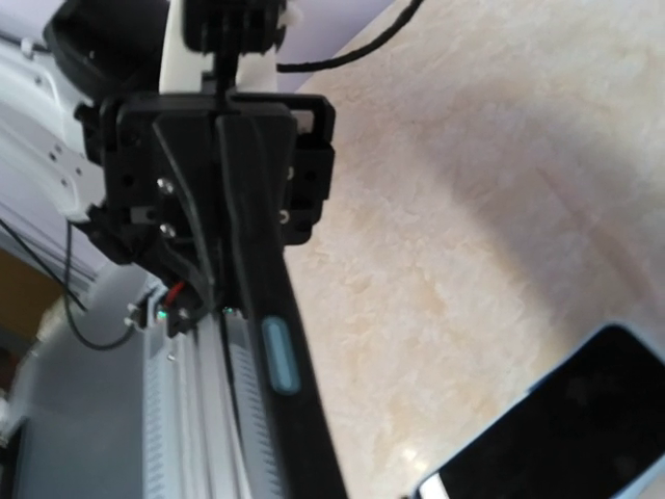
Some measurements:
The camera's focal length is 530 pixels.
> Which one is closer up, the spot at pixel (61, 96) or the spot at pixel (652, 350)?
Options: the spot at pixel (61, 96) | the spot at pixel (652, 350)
the spot at pixel (652, 350)
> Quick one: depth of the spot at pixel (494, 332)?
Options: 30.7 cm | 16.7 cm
30.7 cm
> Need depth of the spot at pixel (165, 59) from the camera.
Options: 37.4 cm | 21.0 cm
21.0 cm
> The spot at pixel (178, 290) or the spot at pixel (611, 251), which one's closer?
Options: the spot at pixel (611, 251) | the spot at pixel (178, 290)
the spot at pixel (611, 251)
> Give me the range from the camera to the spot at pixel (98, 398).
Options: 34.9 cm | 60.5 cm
60.5 cm
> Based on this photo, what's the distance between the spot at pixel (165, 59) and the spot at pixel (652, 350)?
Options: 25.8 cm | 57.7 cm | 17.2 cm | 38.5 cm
25.8 cm
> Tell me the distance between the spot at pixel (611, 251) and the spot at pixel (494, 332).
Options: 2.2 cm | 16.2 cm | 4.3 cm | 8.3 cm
8.3 cm
